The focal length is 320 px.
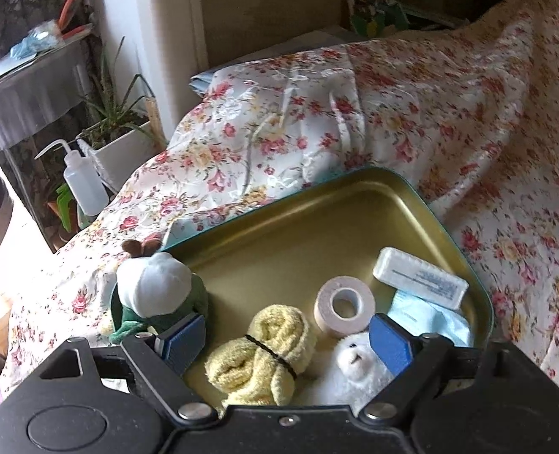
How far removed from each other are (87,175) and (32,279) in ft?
0.81

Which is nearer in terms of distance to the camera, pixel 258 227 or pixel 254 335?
pixel 254 335

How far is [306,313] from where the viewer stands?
26.1cm

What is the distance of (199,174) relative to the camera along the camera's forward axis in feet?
1.15

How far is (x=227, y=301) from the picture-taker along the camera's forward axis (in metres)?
0.27

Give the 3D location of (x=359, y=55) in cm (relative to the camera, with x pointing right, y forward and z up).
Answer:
(11.3, 39.6, 24.8)

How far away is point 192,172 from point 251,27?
0.898ft

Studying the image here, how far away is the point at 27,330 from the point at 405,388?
41.0 cm

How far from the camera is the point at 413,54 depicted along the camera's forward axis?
1.470ft

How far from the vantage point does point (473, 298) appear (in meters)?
0.25

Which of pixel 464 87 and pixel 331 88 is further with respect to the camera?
pixel 464 87

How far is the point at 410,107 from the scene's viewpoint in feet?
1.08

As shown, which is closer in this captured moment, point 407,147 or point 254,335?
point 254,335

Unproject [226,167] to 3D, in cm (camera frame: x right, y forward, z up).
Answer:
(-5.9, 34.1, 6.5)

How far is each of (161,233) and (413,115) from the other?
0.30 metres

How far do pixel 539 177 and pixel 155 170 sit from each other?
0.55 metres

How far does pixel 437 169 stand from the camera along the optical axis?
1.070ft

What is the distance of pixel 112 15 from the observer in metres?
0.45

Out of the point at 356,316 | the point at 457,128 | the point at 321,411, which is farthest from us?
the point at 457,128

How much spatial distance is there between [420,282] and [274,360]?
0.414ft

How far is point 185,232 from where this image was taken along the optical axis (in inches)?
11.89

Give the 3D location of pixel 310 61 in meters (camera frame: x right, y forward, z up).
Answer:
(0.039, 0.368, 0.216)

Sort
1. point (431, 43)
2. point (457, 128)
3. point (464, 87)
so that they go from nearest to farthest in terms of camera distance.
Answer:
point (457, 128) → point (464, 87) → point (431, 43)
